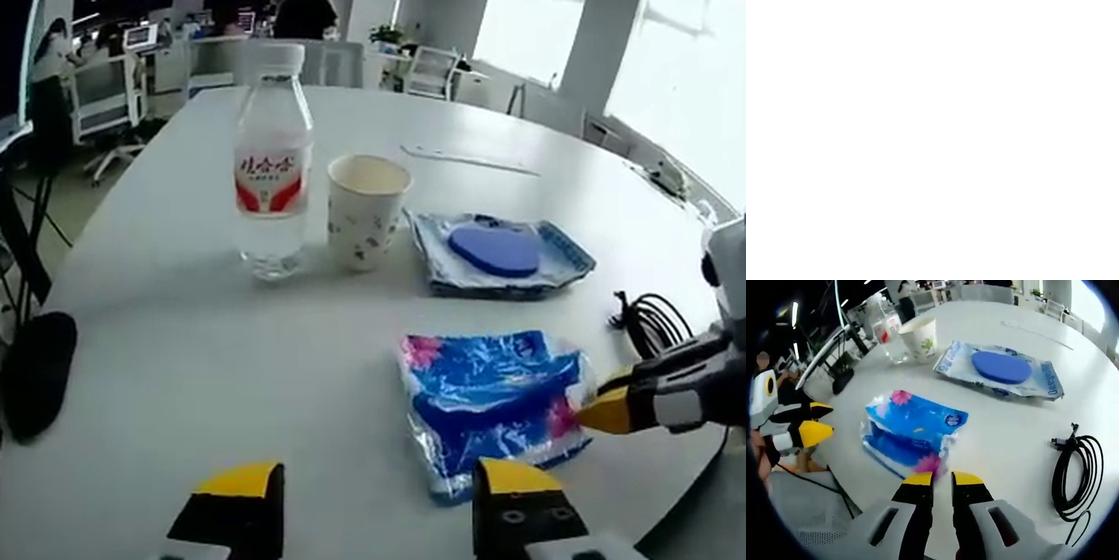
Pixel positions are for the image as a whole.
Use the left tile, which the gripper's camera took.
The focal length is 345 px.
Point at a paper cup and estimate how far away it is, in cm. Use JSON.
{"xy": [369, 208], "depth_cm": 23.5}
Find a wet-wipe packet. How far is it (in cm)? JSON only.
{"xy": [497, 251], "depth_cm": 33.3}
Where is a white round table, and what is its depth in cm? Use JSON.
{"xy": [173, 350], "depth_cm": 20.3}
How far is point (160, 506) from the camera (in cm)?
13.5
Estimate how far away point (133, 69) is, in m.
1.392
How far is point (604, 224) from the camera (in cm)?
50.5
